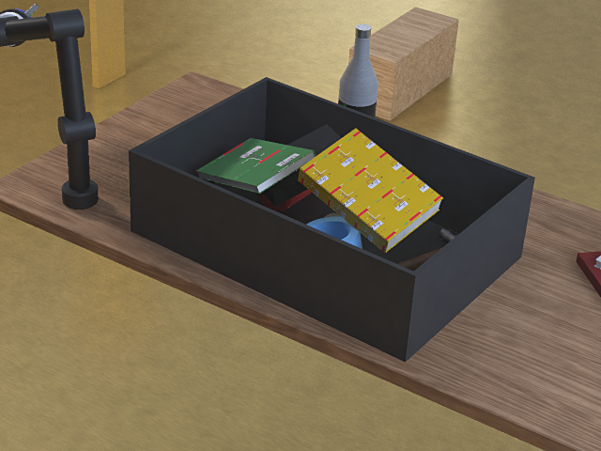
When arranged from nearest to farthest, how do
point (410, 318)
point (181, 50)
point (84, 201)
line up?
1. point (410, 318)
2. point (84, 201)
3. point (181, 50)

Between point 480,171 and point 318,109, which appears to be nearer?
point 480,171

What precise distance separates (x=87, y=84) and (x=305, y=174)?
272.1 centimetres

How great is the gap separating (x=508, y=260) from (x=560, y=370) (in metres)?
0.288

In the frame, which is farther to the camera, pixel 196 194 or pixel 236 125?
pixel 236 125

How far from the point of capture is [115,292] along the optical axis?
3.624m

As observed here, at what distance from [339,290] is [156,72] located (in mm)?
2920

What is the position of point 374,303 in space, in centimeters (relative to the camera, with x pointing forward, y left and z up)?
(203.7, -11.9, -12.6)

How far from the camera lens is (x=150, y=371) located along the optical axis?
3.334m

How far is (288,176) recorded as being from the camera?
2312 millimetres

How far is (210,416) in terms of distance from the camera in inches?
125.83

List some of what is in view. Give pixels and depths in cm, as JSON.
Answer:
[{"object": "book", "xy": [255, 164], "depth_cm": 229.1}]

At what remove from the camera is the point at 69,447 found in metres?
3.076

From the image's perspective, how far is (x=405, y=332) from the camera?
79.58 inches

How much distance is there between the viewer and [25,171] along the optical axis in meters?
2.499

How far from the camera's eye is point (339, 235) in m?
2.200

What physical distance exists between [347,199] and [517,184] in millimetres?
328

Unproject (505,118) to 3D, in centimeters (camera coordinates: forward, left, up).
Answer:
(466.2, -75.6, 39.3)
